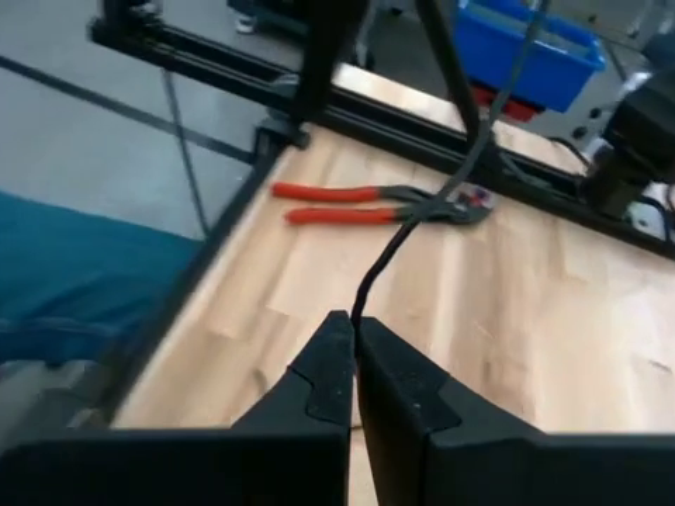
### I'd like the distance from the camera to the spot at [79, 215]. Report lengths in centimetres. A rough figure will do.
49 centimetres

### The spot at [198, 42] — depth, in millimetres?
556 millimetres

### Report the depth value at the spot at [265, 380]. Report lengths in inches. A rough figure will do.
12 inches

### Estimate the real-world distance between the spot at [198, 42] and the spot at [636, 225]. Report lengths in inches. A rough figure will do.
22 inches

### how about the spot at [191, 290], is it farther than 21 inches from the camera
No

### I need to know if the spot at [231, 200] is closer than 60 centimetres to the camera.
Yes

